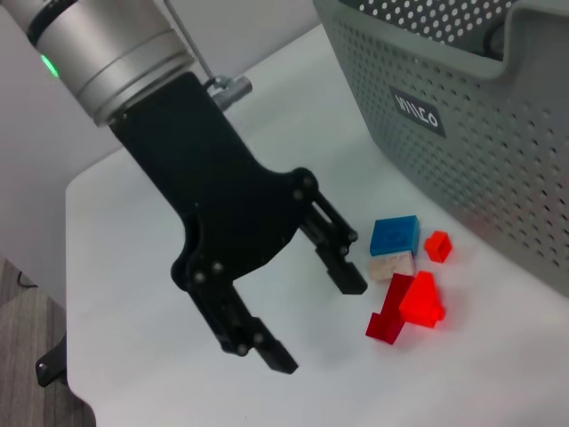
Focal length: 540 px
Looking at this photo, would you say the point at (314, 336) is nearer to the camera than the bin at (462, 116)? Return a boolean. False
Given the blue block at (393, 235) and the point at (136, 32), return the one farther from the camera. The blue block at (393, 235) is further.
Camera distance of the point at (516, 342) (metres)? Maybe 0.307 m.
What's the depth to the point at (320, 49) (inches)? About 26.9 in from the camera.
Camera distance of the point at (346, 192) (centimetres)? That's 46.3 cm.
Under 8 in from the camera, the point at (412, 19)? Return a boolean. False
